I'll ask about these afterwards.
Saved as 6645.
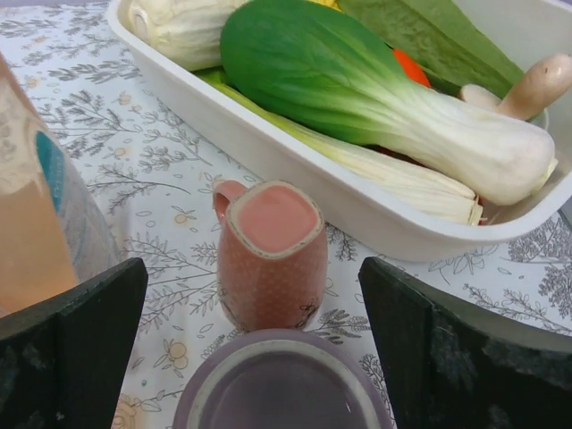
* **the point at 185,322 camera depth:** 24cm
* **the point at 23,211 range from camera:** 14cm
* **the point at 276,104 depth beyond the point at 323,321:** 5cm
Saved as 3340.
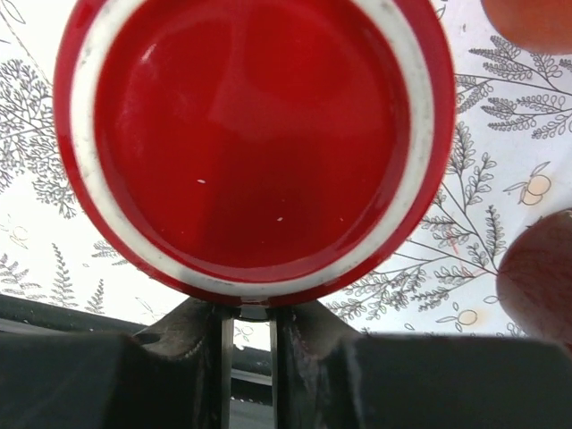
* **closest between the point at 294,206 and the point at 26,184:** The point at 294,206
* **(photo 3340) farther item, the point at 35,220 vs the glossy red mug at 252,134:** The point at 35,220
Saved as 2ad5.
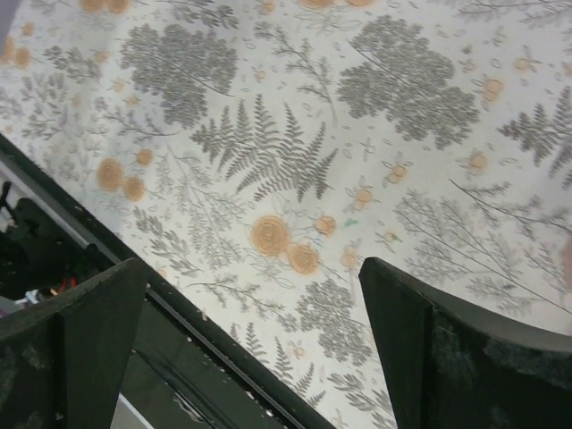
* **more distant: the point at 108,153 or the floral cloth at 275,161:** The point at 108,153
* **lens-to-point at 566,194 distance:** 31cm
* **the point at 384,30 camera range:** 35cm
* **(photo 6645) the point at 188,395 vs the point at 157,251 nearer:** The point at 188,395
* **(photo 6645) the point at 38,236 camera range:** 15cm
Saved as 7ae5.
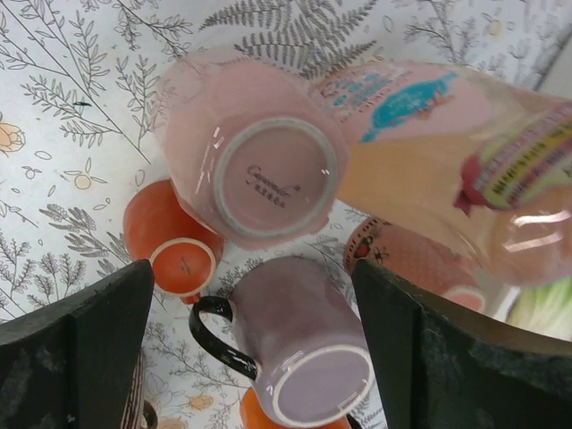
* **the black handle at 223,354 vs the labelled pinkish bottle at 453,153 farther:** The black handle
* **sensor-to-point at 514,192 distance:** 11cm
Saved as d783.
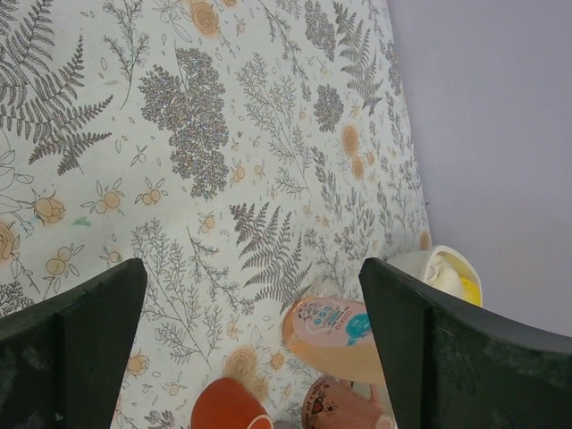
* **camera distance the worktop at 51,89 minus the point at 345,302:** -18cm
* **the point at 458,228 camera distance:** 70cm
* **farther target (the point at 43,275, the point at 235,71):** The point at 235,71
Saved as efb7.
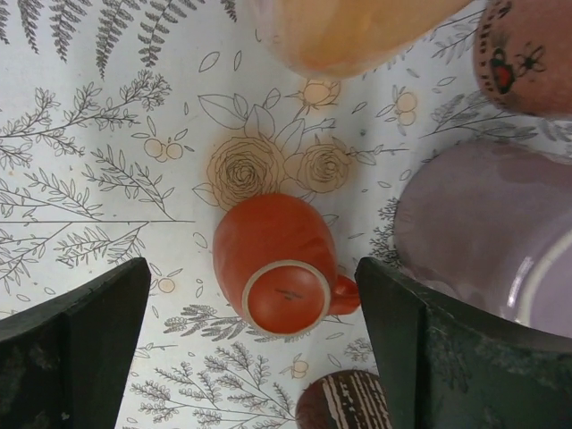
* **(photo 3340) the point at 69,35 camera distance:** 7cm
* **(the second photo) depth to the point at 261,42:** 7cm
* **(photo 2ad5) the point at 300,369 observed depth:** 38cm
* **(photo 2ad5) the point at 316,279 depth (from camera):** 37cm
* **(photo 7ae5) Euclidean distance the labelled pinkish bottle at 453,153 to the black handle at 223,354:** 18cm
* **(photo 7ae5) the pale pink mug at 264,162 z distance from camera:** 13cm
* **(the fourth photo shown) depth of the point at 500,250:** 12cm
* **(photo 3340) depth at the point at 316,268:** 9cm
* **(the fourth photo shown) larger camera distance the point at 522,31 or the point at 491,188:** The point at 522,31
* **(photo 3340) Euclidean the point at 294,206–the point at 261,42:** 3cm
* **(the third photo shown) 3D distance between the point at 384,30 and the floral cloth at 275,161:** 15cm
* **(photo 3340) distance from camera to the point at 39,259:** 18cm
